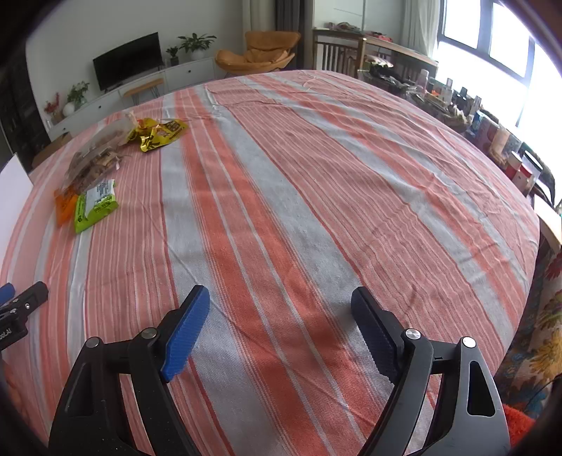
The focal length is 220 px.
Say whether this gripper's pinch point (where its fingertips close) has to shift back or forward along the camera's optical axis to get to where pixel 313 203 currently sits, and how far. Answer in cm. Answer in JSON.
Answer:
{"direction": "forward", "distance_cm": 3.8}

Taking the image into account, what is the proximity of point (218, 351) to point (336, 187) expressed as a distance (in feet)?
0.506

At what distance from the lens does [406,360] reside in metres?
0.056

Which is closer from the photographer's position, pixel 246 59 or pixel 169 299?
pixel 169 299

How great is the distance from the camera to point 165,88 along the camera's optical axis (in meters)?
1.902

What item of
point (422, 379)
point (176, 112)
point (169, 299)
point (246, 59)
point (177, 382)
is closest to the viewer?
point (422, 379)

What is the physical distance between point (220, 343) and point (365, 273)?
0.321 ft

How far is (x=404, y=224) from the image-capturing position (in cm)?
15.4

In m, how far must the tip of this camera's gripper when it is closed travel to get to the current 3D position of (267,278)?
0.012

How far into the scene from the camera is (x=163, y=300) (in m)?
0.119

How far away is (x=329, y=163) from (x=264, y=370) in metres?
0.184

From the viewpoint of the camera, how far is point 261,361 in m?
0.099

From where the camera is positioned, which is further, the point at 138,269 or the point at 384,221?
the point at 384,221

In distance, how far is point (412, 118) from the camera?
1.001 feet

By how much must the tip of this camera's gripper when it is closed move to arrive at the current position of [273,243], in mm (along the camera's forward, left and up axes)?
(16, 5, 29)

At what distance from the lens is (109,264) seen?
5.20 inches

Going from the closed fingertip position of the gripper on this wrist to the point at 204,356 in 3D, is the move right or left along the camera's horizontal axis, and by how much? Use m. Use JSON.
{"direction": "left", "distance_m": 0.042}

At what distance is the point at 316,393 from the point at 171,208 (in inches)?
6.73

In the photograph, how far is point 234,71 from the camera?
4.657ft

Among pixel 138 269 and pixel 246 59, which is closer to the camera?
pixel 138 269

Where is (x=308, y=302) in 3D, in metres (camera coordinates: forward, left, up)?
(0.120, -0.017, -0.041)

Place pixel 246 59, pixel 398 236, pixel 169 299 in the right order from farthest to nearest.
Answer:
1. pixel 246 59
2. pixel 398 236
3. pixel 169 299

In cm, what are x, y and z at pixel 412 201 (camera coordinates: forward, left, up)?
(17.0, -12.3, 2.9)

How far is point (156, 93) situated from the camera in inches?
74.28

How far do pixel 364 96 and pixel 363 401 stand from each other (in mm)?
493

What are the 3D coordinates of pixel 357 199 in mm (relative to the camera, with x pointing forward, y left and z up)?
(171, -66, 27)
